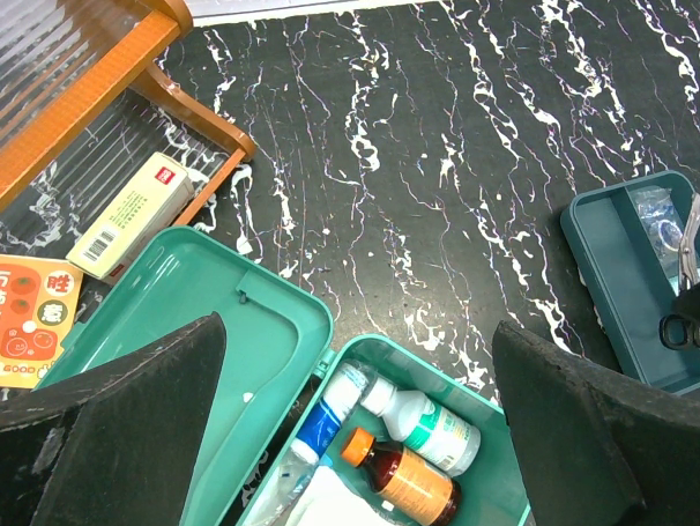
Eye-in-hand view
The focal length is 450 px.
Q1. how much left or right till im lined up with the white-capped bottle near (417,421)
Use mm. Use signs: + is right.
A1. 47

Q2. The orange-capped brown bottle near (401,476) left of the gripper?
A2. No.

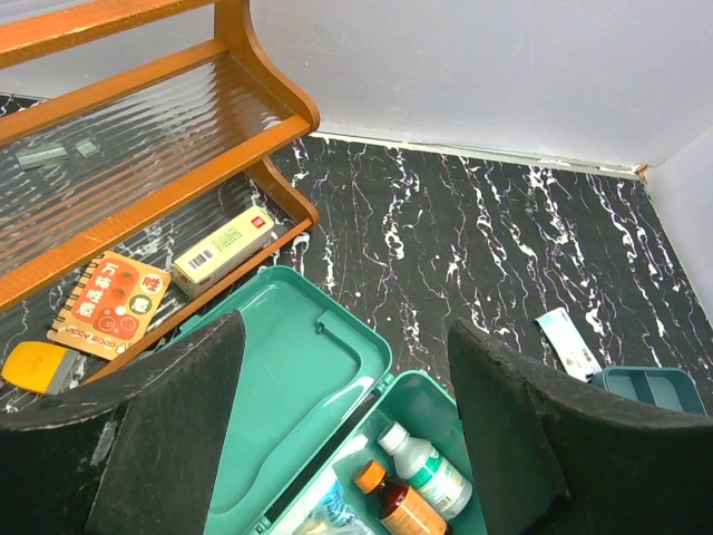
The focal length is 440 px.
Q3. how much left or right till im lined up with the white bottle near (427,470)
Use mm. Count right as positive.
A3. 78

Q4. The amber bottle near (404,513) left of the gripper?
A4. No.

